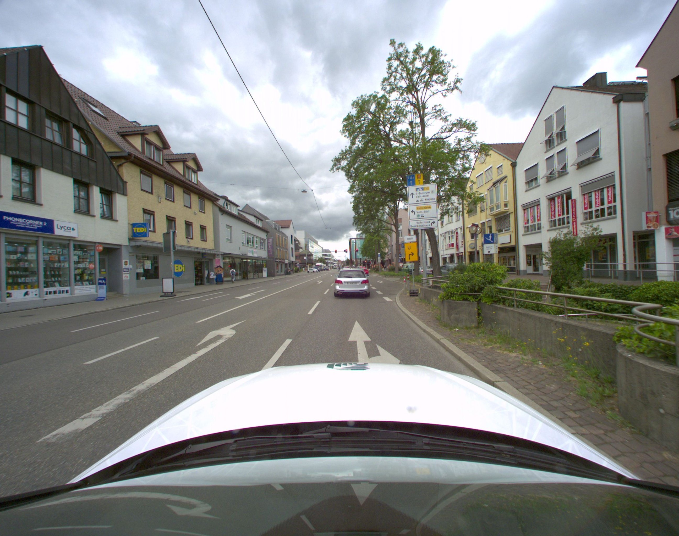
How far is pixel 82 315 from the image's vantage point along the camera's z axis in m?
9.81

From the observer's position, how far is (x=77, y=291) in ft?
42.4

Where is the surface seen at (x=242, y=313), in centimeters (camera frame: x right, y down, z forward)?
(-346, 157, 869)

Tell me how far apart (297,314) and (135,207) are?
626 inches

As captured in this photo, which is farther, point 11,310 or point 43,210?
point 43,210

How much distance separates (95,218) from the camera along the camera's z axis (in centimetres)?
1384

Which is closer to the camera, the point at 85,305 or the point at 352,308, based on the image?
the point at 352,308

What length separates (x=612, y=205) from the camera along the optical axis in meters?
17.2

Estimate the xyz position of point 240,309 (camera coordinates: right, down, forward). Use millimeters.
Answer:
(-3797, 1554, 9290)

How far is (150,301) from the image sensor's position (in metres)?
13.2

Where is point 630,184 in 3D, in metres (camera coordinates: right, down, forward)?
(18.20, -5.16, 16.17)

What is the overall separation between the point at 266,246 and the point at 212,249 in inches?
714

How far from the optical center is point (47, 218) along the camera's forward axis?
456 inches

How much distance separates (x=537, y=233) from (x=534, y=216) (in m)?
1.86

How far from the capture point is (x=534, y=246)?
26225 mm

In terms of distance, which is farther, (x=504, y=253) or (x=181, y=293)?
(x=504, y=253)

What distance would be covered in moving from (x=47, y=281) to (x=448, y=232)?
44572 millimetres

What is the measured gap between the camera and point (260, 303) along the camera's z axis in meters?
10.7

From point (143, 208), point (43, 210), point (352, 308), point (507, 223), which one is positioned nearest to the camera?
point (352, 308)

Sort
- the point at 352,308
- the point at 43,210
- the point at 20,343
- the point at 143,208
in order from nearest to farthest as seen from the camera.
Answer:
the point at 20,343 → the point at 352,308 → the point at 43,210 → the point at 143,208

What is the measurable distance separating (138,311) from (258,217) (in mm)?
40574

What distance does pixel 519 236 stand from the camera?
26.0 m

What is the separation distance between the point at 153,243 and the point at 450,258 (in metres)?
41.5
